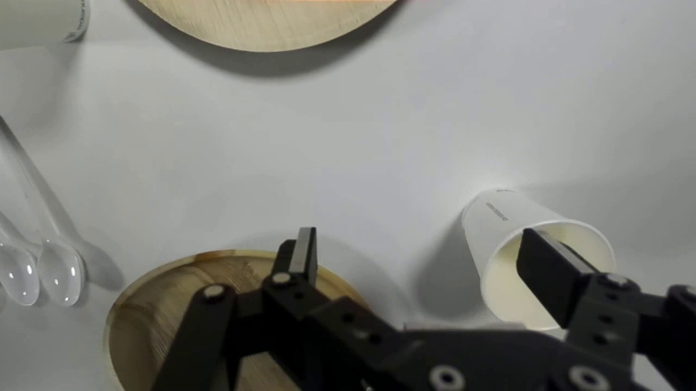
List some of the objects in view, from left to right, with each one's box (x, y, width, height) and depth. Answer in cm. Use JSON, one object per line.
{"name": "white plastic spoon", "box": [0, 117, 85, 189], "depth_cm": 32.1}
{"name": "white plastic spoon", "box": [0, 216, 40, 90], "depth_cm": 32.4}
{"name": "round wooden plate", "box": [103, 250, 265, 141], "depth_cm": 33.5}
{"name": "round wooden plate", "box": [138, 0, 257, 52], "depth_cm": 24.7}
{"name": "white paper cup", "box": [462, 189, 153, 141], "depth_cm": 24.8}

